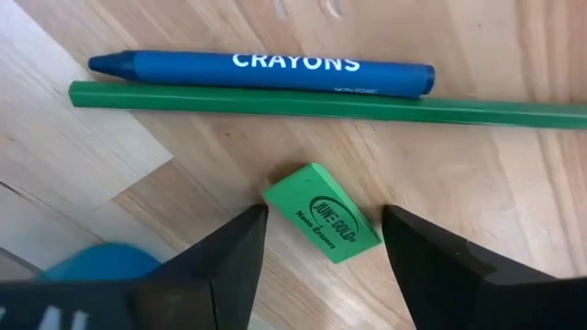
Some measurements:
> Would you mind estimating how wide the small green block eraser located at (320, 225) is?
I'd estimate 2.1cm.
